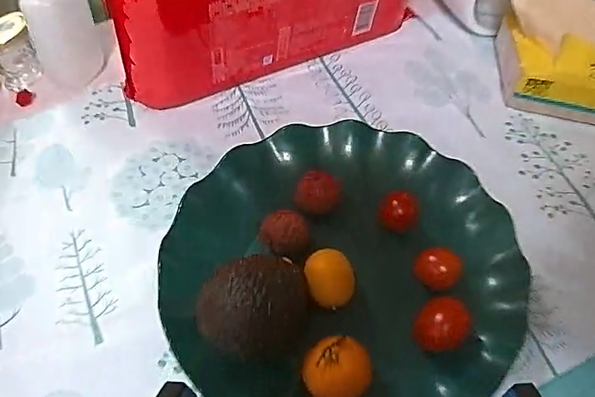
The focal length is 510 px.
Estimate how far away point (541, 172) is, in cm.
40.7
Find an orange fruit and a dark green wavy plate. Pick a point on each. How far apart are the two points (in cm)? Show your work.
Orange fruit: at (338, 370), depth ≈ 27.7 cm
Dark green wavy plate: at (421, 396), depth ≈ 29.8 cm
Gap across the image ≈ 5.4 cm
Depth gap = 29.8 − 27.7 = 2.1 cm
Straight-line distance = √(gap across the image² + depth gap²) = √(5.4² + 2.1²) = 5.8 cm
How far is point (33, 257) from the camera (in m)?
0.334
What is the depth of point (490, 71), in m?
0.470
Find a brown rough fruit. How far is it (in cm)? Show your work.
Pixel: (283, 231)
Edge pixels: (262, 221), (310, 245)
Size in pixels = √((310 − 262)² + (245 − 221)²) = 54 px
True size ≈ 3.4 cm
Depth = focal length × true size / size in pixels = 510 × 3.4 / 54 = 32.1 cm
